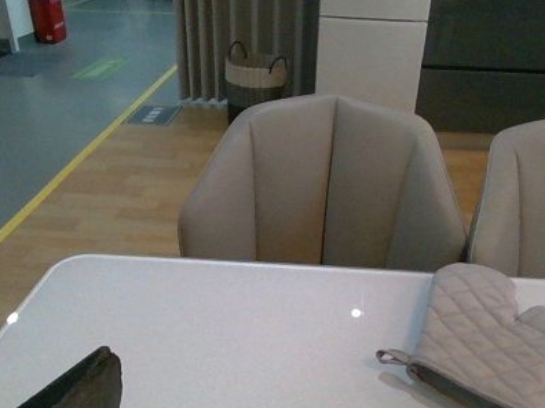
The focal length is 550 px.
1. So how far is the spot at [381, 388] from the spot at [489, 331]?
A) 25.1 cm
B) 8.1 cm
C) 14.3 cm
C
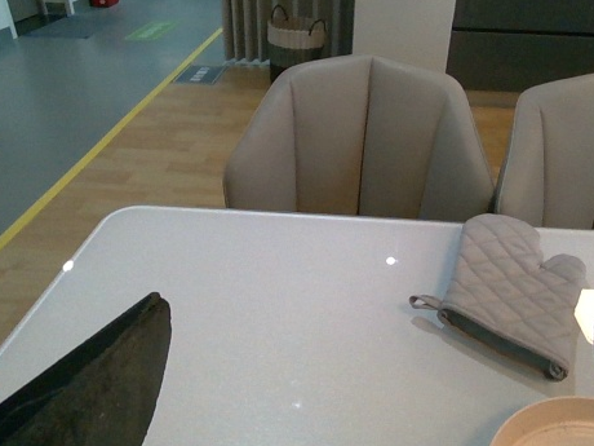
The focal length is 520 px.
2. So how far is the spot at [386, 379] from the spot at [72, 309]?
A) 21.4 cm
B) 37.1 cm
B
